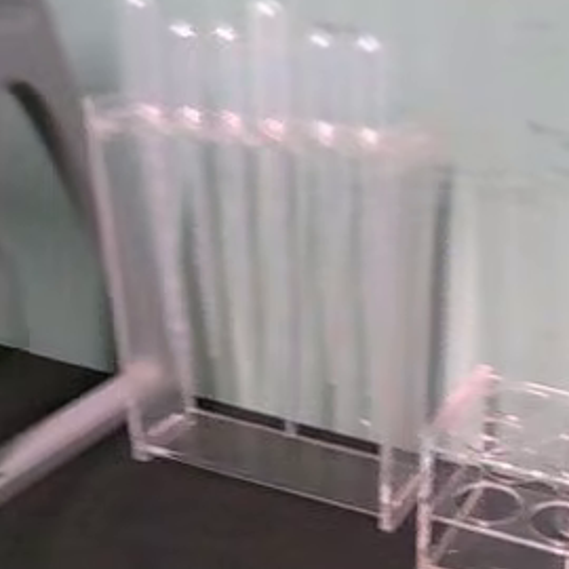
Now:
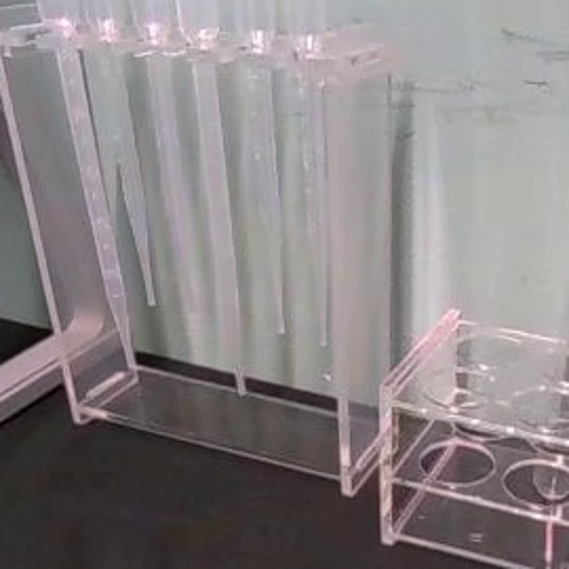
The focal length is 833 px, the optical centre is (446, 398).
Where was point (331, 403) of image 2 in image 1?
[372, 447]
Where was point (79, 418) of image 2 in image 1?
[141, 455]
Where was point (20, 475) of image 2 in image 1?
[91, 506]
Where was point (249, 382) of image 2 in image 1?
[297, 426]
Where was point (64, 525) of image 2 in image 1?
[133, 551]
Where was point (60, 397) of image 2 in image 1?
[124, 435]
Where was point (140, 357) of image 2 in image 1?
[198, 401]
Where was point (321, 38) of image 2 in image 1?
[379, 133]
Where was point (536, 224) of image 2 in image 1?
[560, 291]
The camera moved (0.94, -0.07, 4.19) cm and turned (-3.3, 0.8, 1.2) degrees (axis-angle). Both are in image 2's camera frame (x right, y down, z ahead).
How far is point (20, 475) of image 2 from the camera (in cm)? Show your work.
Match in image 1: (91, 506)
Lens distortion: small
With the camera's turn undone = (91, 506) rotated by (3.3, -0.8, -1.2) degrees = (81, 466)
Shift in x = 81 − 20 = 61 px
Pixels from centre = 81 − 446 = -365 px
Depth = (focal length × move right − pixels from centre × move ahead) ÷ shift = (833 × 0.94 − (-365) × 4.19) ÷ 61 = (783.02 − (-1529.35)) ÷ 61 = 2312.37 ÷ 61 = 37.9 cm
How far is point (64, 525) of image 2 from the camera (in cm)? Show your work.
Match in image 1: (133, 551)
Lens distortion: small
With the camera's turn undone = (133, 551) rotated by (3.3, -0.8, -1.2) degrees = (125, 509)
Shift in x = 125 − 64 = 61 px
Pixels from centre = 125 − 446 = -321 px
Depth = (focal length × move right − pixels from centre × move ahead) ÷ shift = (833 × 0.94 − (-321) × 4.19) ÷ 61 = (783.02 − (-1344.99)) ÷ 61 = 2128.01 ÷ 61 = 34.9 cm
